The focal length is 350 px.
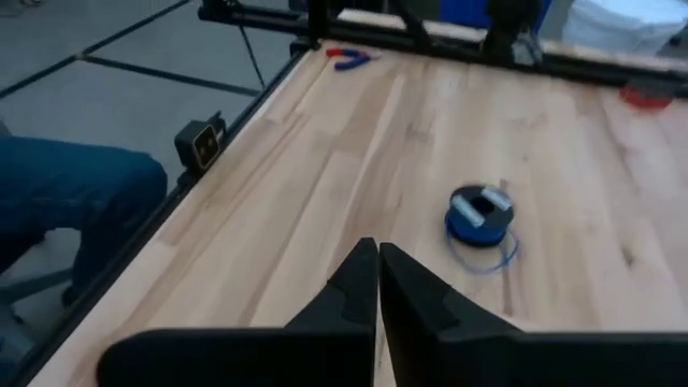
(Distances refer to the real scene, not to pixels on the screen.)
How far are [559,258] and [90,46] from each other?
9.805ft

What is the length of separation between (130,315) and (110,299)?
29 mm

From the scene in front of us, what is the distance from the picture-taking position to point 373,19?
30.83 inches

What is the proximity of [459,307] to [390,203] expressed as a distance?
35.2cm

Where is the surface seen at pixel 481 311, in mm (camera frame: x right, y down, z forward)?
(25, 22, 65)

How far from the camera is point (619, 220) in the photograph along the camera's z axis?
41.3 centimetres

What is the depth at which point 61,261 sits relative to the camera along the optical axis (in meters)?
1.154

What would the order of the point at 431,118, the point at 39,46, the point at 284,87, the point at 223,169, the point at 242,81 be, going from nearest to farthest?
the point at 223,169
the point at 431,118
the point at 284,87
the point at 242,81
the point at 39,46

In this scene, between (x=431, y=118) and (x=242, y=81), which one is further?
(x=242, y=81)

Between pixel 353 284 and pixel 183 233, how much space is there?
0.345 m

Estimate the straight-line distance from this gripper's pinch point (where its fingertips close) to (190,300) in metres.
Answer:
0.273

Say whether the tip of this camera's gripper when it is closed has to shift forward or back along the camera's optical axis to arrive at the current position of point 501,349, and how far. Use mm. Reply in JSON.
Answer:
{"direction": "back", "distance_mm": 69}

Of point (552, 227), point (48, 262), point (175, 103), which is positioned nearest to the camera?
point (552, 227)

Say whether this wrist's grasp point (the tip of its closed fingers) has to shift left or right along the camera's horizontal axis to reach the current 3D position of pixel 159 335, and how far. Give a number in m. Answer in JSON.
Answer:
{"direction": "left", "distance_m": 0.029}

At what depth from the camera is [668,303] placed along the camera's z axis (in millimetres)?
339

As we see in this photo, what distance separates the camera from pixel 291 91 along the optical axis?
22.75 inches

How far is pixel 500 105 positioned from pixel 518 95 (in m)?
0.058

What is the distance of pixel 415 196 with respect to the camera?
42.6 cm

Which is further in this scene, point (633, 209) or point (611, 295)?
point (633, 209)

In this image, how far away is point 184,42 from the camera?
2415mm

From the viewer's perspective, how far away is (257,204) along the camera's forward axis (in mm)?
404

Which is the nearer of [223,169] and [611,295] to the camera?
[611,295]

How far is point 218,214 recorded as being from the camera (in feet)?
1.282

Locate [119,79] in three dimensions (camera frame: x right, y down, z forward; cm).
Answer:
(-137.2, -70.9, 209.3)

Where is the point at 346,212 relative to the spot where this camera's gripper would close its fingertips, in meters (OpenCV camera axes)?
(-0.009, 0.001, 0.293)

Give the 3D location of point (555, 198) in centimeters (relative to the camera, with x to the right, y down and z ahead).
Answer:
(26.3, 0.3, 43.3)

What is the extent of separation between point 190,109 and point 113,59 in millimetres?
855
